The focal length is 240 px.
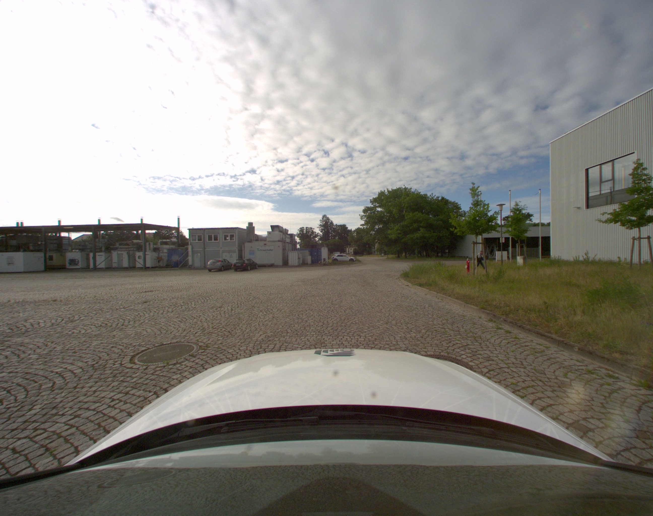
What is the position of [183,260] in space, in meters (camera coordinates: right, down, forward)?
(-23.72, 0.60, 39.25)

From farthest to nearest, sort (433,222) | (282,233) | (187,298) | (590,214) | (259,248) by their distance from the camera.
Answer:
(433,222)
(282,233)
(259,248)
(590,214)
(187,298)

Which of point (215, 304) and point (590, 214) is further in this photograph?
point (590, 214)

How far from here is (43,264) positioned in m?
37.2

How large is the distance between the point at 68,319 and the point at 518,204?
29.8 metres

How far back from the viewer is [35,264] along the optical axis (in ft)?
119

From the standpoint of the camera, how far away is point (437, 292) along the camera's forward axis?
928 centimetres

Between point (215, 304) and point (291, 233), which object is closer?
point (215, 304)

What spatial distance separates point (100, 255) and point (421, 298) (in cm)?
5071

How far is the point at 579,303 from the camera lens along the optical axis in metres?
6.11

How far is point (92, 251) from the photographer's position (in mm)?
41572

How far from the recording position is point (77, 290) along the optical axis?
12.3 meters

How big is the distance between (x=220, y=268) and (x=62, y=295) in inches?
726

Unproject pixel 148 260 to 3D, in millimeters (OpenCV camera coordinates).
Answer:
(-29242, 641, 39103)

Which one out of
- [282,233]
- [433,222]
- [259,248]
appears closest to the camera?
[259,248]

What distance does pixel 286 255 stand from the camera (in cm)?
3767

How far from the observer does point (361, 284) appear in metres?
13.3

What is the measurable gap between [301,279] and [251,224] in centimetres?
2357

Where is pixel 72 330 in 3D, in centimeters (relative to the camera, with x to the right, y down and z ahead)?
(-538, 152, 507)

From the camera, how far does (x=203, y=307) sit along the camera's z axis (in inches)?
293

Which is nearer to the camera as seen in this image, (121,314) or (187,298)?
(121,314)

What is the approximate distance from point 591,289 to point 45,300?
60.6ft

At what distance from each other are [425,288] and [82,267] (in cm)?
5330
